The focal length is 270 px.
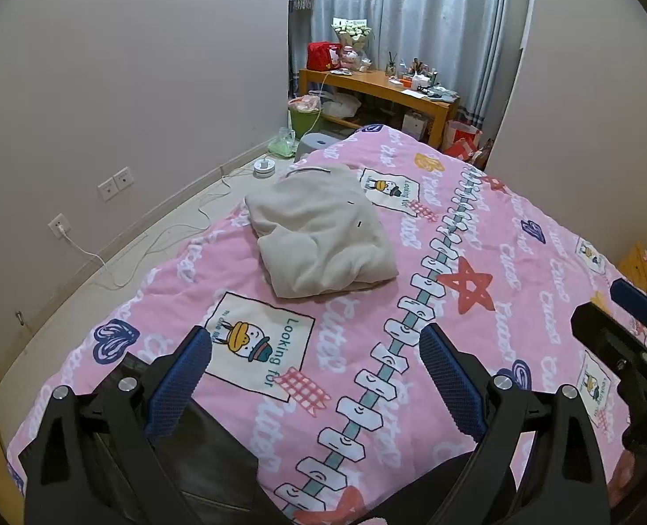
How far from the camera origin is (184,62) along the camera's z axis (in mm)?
916

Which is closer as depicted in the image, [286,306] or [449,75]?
[286,306]

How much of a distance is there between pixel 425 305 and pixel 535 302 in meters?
0.341

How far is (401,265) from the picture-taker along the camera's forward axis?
23.96 inches

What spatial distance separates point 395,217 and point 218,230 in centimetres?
45.8

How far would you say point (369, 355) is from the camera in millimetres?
479

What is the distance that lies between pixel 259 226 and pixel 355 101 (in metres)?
1.723

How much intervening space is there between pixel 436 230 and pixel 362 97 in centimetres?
168.7

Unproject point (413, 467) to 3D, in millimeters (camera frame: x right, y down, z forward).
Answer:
(157, 356, 355)

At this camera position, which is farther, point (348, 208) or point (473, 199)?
point (473, 199)

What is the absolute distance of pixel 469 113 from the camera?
1.641 meters

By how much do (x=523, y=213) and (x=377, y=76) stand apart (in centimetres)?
165.1

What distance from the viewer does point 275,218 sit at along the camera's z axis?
0.573 metres

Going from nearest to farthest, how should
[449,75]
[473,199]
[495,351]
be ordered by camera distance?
[495,351] → [473,199] → [449,75]

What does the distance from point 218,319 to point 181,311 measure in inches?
3.43

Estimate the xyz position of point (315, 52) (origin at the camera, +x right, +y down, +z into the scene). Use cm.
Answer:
(-5.2, -164.0, 167.8)

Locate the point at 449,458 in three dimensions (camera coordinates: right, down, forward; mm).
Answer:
(233, 360, 366)

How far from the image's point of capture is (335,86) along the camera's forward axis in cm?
182.1

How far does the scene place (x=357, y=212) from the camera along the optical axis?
545mm

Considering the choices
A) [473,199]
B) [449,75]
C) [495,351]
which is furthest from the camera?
[449,75]

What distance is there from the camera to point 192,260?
1.894 feet

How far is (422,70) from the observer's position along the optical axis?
1.634 m

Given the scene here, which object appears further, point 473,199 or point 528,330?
point 473,199
